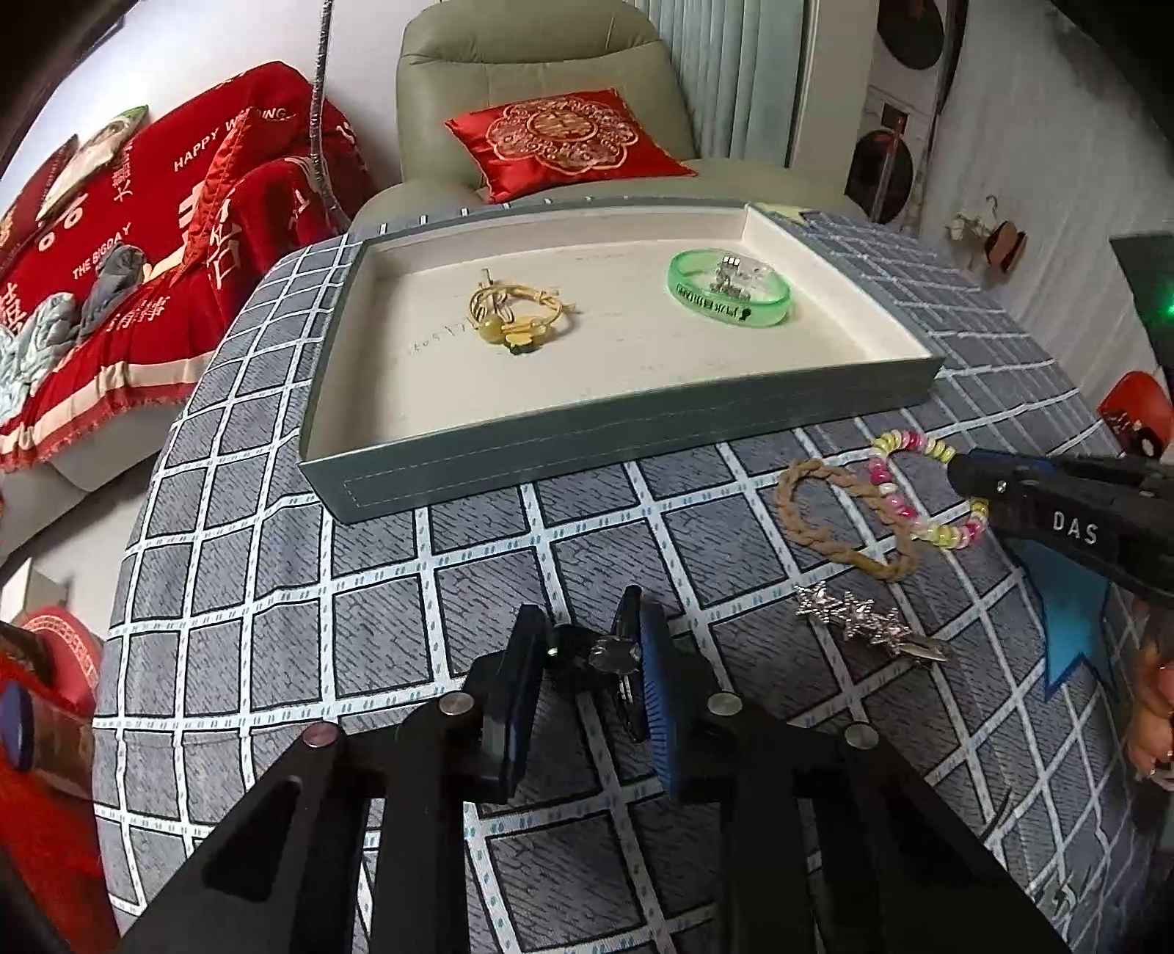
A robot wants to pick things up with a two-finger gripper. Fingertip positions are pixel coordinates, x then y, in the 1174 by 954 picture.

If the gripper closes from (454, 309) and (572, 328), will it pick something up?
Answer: Yes

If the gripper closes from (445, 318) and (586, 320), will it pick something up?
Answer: Yes

